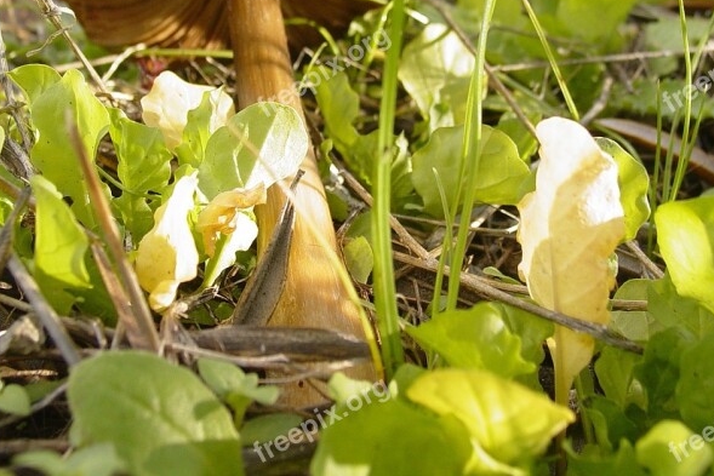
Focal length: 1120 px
The estimated length of the yellow leaf at <571, 239> is 4 cm.
The direct distance between the yellow leaf at <571, 239> and the green grass blade at <479, 66> works out to 3 cm.
